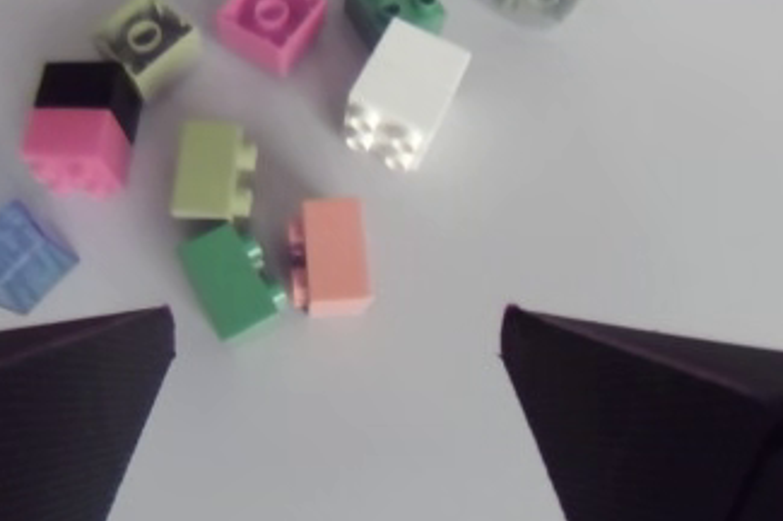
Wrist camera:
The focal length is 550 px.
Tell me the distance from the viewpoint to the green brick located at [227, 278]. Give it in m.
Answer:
Roughly 0.16 m.
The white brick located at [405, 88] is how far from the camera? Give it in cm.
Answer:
Roughly 19 cm from the viewpoint.
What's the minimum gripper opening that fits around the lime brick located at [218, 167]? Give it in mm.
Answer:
Something like 24 mm.
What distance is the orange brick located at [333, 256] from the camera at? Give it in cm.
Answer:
16 cm.
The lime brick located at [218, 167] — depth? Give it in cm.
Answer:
Somewhere near 17 cm.
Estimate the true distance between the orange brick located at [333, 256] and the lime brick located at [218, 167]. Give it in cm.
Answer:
About 5 cm apart.
